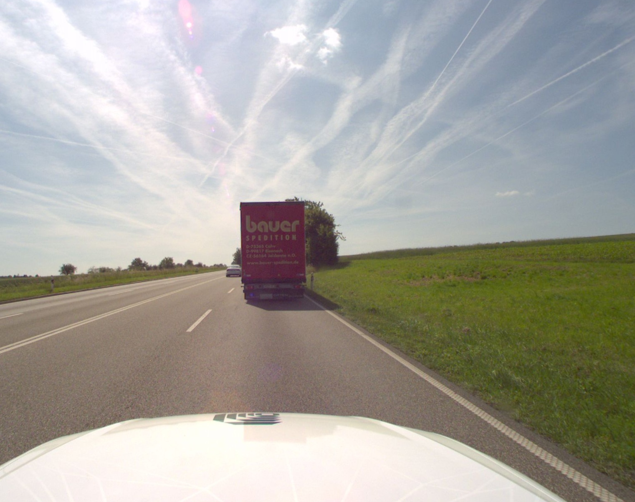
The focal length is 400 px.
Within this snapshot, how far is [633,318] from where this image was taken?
35.8ft

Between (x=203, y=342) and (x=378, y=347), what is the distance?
128 inches

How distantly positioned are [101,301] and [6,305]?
3.96 meters

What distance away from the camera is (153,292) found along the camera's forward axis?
22.0m

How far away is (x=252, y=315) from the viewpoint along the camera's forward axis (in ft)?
38.2

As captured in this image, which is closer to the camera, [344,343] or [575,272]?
[344,343]

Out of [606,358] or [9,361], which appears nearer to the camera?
[9,361]

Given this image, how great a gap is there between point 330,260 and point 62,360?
39.8 metres

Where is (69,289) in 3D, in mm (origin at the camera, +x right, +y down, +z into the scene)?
(-15658, 2366, 23156)

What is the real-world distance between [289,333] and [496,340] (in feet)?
12.9

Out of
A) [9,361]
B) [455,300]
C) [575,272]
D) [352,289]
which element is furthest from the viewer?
[575,272]

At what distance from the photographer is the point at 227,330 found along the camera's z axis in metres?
9.25

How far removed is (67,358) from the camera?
238 inches

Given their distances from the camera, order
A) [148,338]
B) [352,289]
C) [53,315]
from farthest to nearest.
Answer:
[352,289], [53,315], [148,338]

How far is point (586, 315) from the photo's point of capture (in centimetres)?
1127

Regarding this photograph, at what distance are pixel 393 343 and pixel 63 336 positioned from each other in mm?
6815

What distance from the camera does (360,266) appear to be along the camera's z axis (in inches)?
1590

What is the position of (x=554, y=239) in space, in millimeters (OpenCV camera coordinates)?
(30928, -1520, 61529)

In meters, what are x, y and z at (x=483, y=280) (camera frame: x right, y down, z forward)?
(9.35, 1.69, 25.83)

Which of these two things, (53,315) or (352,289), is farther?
(352,289)

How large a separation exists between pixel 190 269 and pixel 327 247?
116ft

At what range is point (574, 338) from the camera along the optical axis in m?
8.58

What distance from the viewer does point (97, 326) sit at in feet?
30.3
